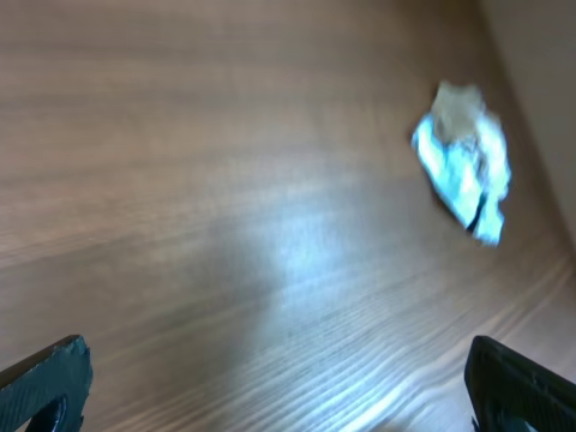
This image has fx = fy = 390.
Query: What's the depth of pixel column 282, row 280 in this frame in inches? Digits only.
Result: 14.3
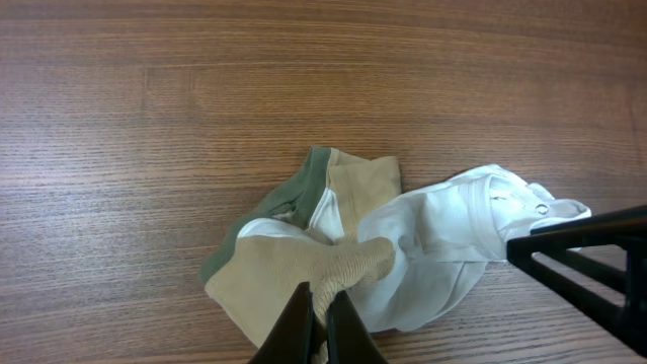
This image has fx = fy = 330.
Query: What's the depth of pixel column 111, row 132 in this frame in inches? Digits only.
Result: 10.0
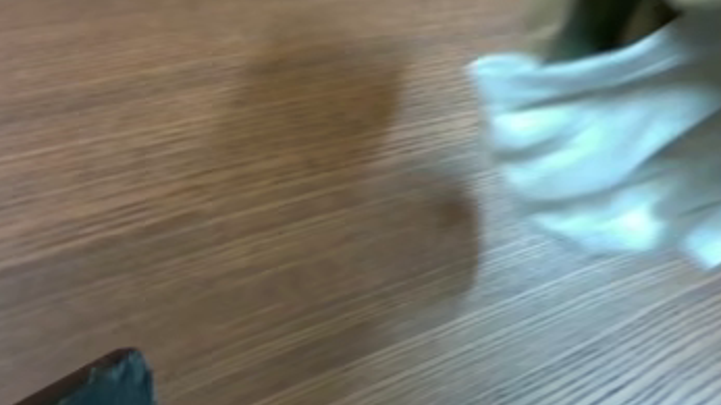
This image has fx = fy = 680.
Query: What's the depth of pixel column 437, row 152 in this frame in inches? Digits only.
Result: 13.1
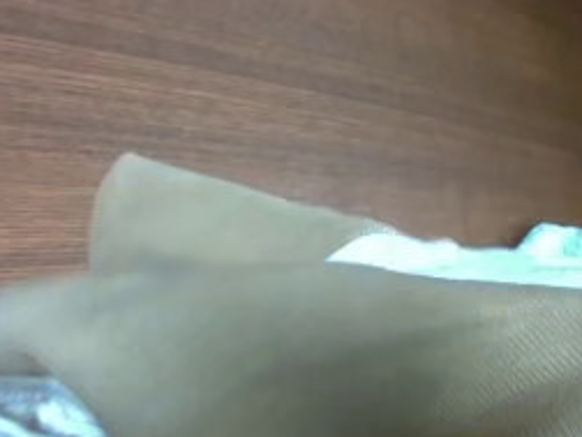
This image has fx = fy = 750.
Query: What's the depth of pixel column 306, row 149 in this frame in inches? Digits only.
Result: 16.8
